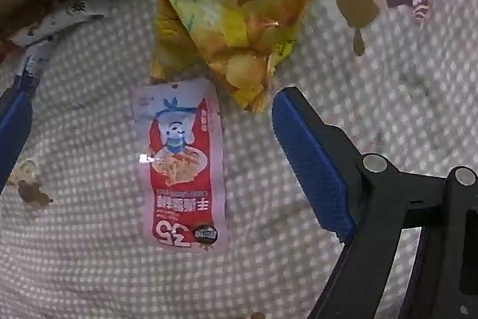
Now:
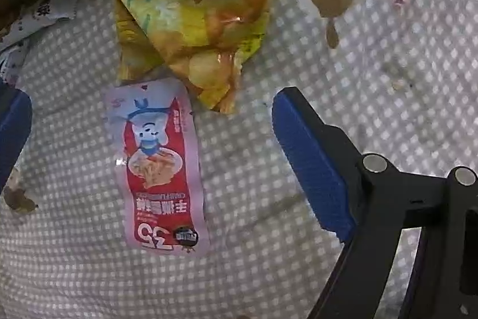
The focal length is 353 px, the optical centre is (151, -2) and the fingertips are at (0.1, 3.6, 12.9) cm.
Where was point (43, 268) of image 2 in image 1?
[52, 263]
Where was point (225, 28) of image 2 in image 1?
[265, 31]
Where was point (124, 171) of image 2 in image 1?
[147, 169]
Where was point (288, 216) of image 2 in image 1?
[307, 215]
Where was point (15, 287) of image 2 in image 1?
[21, 281]
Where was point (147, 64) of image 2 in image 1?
[180, 63]
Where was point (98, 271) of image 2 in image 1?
[111, 267]
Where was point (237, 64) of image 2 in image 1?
[270, 67]
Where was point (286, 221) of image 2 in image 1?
[306, 220]
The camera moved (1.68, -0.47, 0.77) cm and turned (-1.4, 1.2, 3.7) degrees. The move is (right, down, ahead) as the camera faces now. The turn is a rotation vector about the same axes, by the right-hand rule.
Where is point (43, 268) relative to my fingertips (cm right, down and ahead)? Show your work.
In image 1: (52, 263)
Lens distortion: too large to triangulate
Depth by eye ≈ 20.6 cm
Right of the camera ≈ -8.5 cm
Down from the camera ≈ 21.2 cm
Offset = (right, down, depth) - fingertips = (-8.5, 21.2, 20.6) - (0.1, 3.6, 12.9) = (-8.6, 17.6, 7.7) cm
Would the fingertips close on that exact spot? no
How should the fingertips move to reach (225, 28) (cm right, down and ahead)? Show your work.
In image 1: (265, 31)
Lens distortion: too large to triangulate
Depth by eye ≈ 14.1 cm
Right of the camera = (x - centre x) × depth / focal length = (225 - 151) × 14.1 / 353 = 3.0 cm
Down from the camera = (y - centre y) × depth / focal length = (28 - (-2)) × 14.1 / 353 = 1.2 cm
Offset = (right, down, depth) - fingertips = (3.0, 1.2, 14.1) - (0.1, 3.6, 12.9) = (2.9, -2.4, 1.2) cm
Would the fingertips close on that exact spot? no
